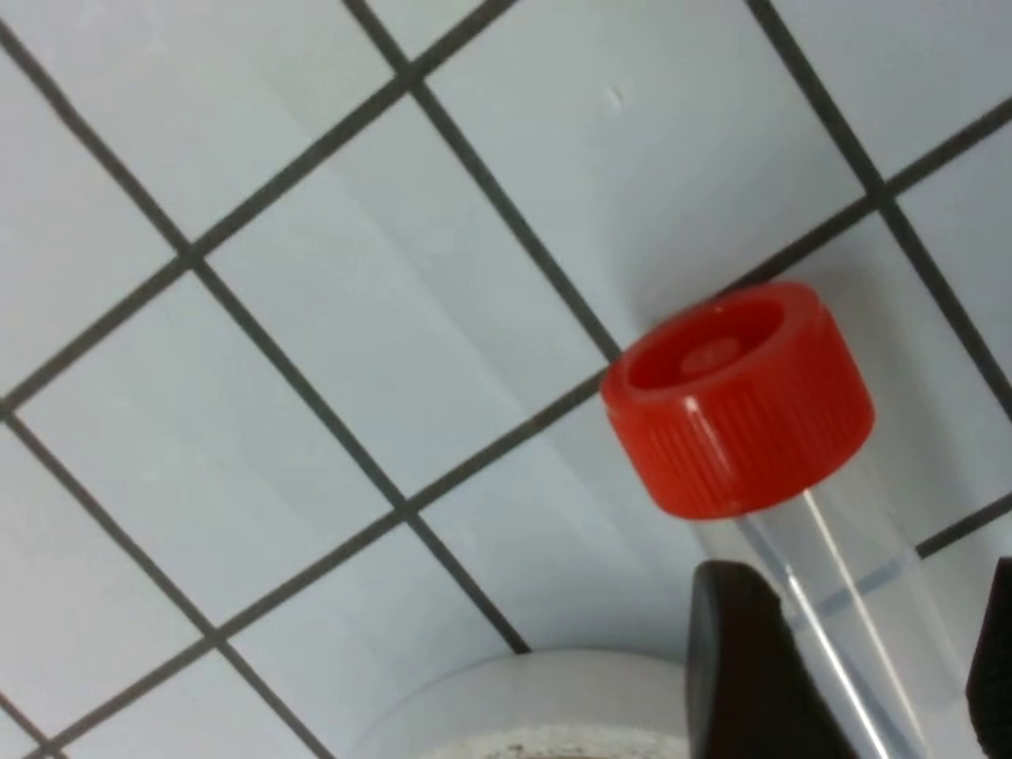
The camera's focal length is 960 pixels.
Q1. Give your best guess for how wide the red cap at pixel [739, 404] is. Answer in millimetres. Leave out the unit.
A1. 28

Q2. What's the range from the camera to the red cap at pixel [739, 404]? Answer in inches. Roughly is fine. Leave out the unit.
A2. 4

